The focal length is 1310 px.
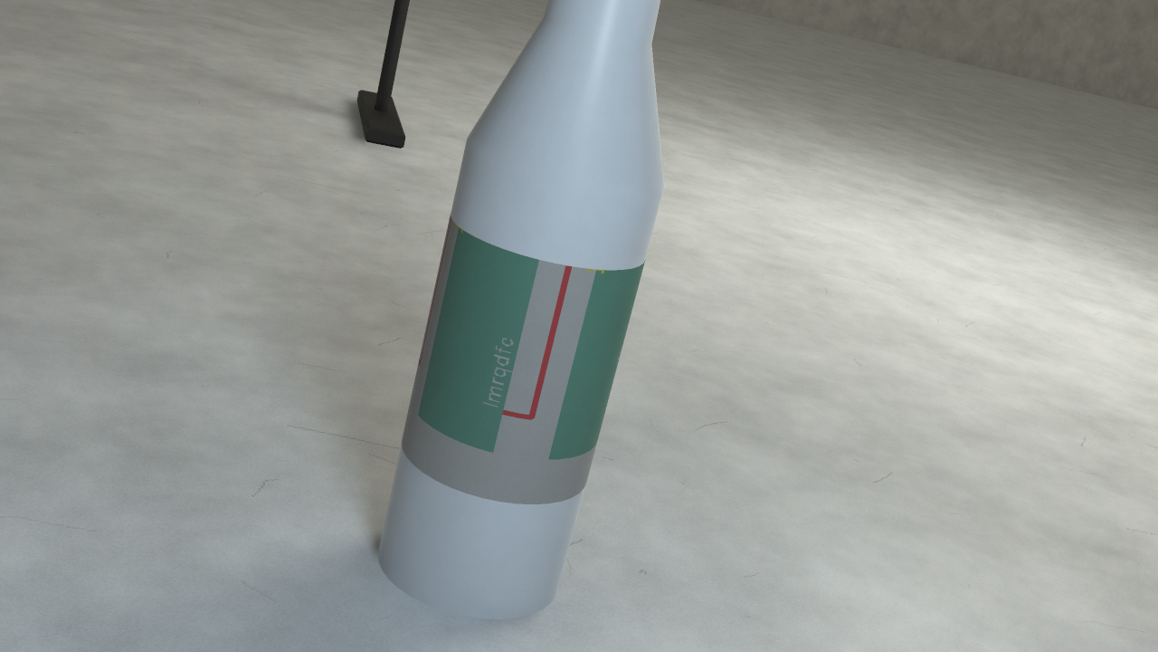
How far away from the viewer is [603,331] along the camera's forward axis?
38.3 centimetres

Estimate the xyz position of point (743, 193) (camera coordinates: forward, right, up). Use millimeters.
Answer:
(1186, 148, 120)

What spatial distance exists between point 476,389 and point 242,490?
0.363ft

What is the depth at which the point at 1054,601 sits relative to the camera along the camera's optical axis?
0.514 m

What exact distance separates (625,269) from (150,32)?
0.994m

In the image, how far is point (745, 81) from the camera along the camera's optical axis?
2147mm

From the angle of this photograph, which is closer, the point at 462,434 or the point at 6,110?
the point at 462,434

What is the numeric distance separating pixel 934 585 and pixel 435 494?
215 mm

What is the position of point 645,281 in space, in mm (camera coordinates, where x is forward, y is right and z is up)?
(820, 42, 28)

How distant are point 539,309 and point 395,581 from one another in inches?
4.05

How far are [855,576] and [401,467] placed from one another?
0.187 meters

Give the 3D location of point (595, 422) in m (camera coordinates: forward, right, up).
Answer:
(0.399, 0.005, -0.029)

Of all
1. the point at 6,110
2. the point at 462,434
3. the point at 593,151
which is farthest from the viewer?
the point at 6,110

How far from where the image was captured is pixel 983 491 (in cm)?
61.2

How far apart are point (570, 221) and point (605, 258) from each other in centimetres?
1.6

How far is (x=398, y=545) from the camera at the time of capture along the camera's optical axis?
407 mm

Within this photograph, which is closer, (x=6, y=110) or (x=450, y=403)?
(x=450, y=403)

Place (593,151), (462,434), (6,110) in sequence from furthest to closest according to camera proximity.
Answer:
(6,110) > (462,434) > (593,151)

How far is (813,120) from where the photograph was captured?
184.6cm

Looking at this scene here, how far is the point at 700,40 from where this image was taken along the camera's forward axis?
2718mm

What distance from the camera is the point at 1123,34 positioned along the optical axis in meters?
4.558

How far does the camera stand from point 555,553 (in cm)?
40.9
